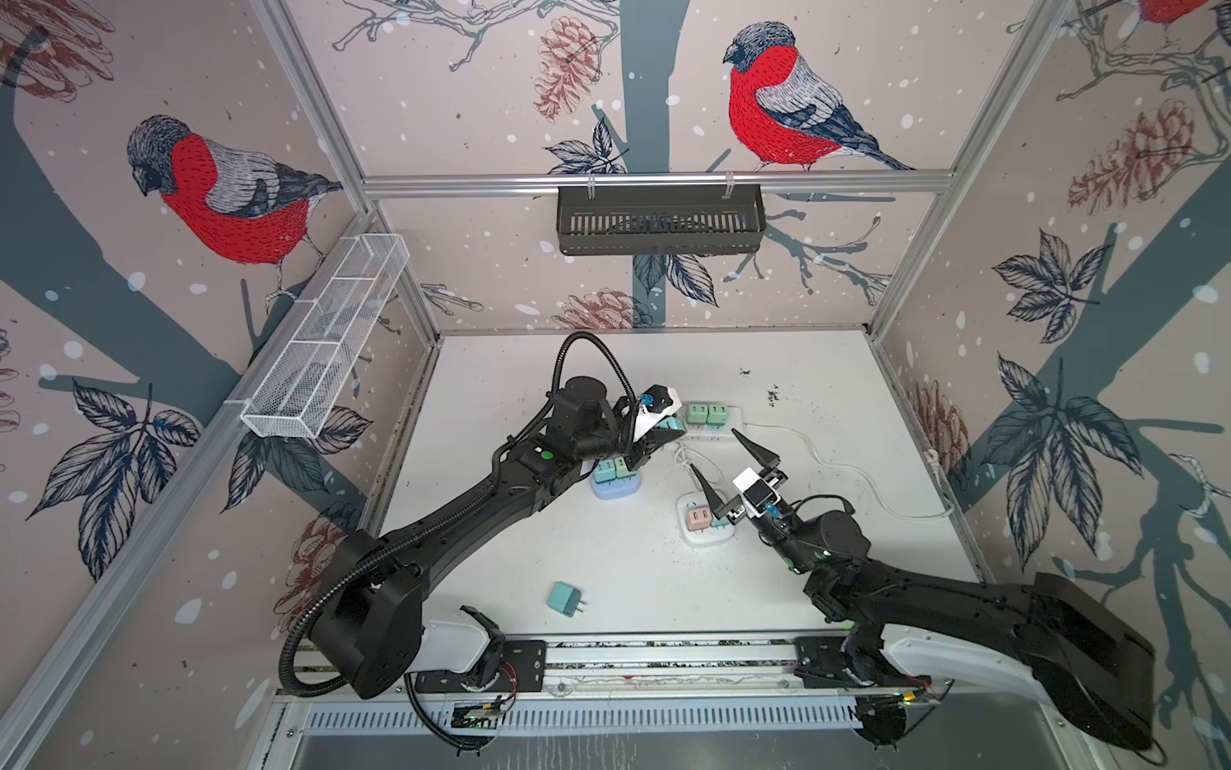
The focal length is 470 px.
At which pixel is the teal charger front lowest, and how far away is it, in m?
(567, 600), 0.794 m
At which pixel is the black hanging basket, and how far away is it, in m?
(634, 219), 1.071 m
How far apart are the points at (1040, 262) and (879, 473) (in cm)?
46.5
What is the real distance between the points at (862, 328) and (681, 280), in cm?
51.8
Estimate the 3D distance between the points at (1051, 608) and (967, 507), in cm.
52.2
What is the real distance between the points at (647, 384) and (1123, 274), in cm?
63.6
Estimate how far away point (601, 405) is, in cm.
62.3
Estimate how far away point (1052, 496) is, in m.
0.736
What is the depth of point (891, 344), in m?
1.245
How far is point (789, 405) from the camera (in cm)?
108.1
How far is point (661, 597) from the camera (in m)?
0.823
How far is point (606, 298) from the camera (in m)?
1.208
